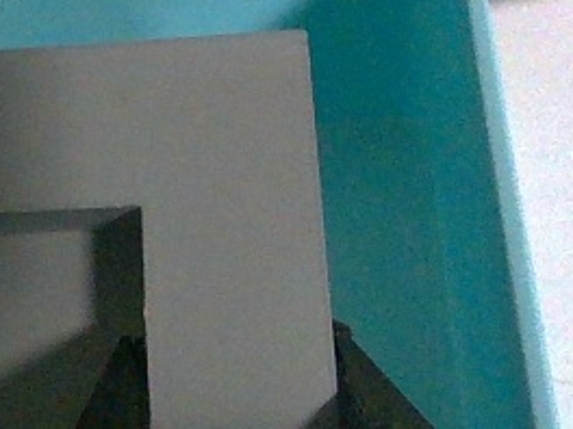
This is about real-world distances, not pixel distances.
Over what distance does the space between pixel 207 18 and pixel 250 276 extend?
0.15 metres

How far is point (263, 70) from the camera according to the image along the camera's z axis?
0.314 feet

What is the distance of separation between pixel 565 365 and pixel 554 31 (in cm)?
10.9

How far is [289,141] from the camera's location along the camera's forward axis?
0.09m

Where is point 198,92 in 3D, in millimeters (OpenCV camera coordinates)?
(-10, -13, 94)

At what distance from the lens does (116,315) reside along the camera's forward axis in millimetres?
103

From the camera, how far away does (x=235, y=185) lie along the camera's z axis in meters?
0.09

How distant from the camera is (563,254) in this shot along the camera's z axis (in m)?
0.27

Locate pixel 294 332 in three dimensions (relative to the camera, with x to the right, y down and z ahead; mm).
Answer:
(0, 12, 90)

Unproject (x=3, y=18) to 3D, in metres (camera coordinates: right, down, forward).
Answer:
(-0.076, -0.053, 0.222)

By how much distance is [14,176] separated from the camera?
0.295 ft

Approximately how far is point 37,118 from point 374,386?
0.04 meters

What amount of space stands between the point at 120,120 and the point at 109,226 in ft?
0.05

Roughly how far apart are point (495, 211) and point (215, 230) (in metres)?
0.09

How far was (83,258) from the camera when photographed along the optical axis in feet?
0.34

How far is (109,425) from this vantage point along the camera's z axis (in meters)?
0.08

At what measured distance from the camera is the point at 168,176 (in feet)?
0.30
